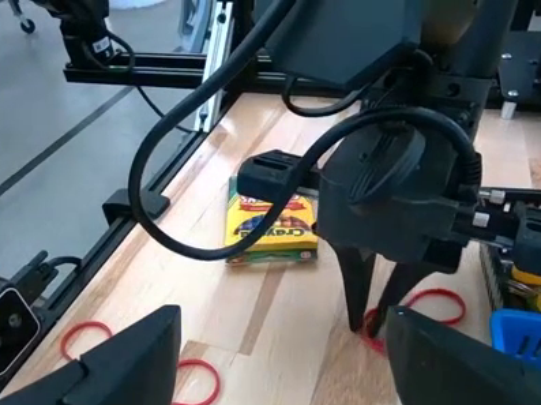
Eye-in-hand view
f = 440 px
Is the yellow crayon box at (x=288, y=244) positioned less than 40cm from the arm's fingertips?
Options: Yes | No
Yes
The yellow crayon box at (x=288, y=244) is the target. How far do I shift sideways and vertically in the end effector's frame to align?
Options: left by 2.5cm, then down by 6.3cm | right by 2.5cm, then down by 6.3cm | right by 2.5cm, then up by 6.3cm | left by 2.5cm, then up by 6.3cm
right by 2.5cm, then down by 6.3cm
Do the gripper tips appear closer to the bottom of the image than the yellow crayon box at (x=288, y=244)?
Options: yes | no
yes
